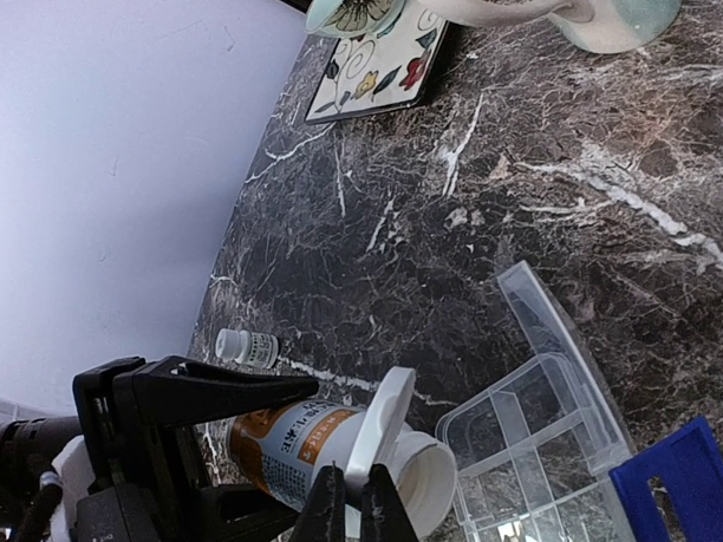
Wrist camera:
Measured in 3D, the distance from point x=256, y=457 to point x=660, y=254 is 17.7 cm.
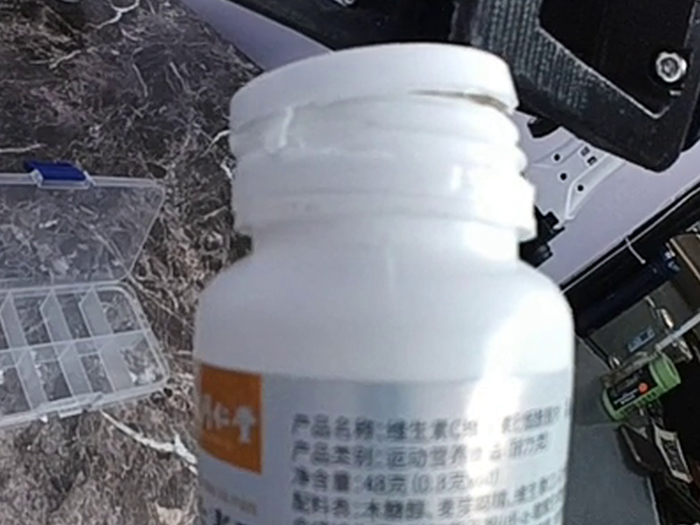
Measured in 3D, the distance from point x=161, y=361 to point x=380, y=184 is 29.8 cm.
